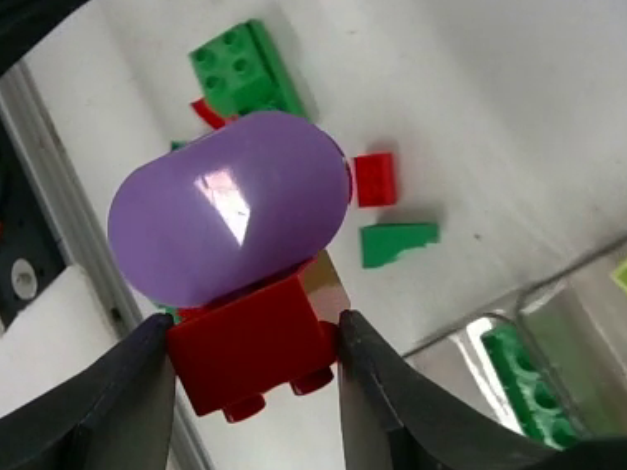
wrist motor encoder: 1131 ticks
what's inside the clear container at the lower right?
a green toy brick
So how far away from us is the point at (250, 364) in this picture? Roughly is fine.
136mm
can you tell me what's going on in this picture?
a black gripper is holding a red toy brick by a rounded purple piece, above a pale surface with some green and red pieces scattered on it and a clear container to one side.
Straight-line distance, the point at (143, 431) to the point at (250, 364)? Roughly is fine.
36mm
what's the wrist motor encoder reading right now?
the wrist motor encoder reads 1131 ticks.
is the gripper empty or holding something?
holding something
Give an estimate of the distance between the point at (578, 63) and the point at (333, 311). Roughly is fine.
164mm
